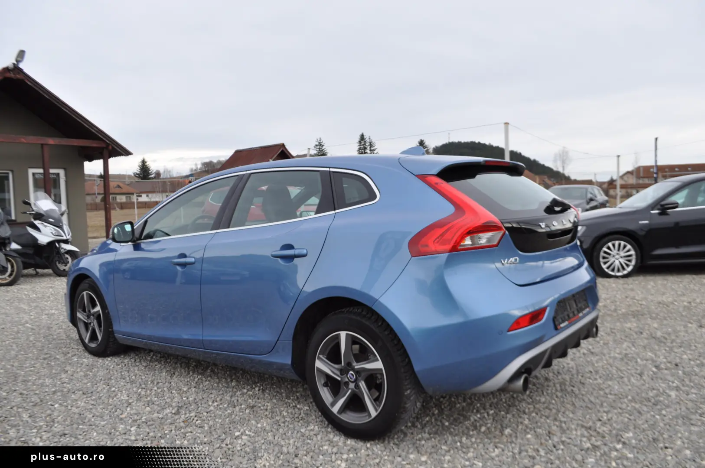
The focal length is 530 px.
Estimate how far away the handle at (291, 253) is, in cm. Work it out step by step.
Edges: (271, 256), (307, 252)
Actual size: about 19.1 cm
Size in the image = sqrt((307 - 271)^2 + (256 - 252)^2) = 36 px
Depth = focal length * actual size / size in the image = 530 * 19.1 / 36 = 281.2 cm
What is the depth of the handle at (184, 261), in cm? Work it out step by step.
Edges: (171, 263), (195, 260)
Actual size: about 14.8 cm
Size in the image = sqrt((195 - 171)^2 + (263 - 260)^2) = 24 px
Depth = focal length * actual size / size in the image = 530 * 14.8 / 24 = 326.8 cm
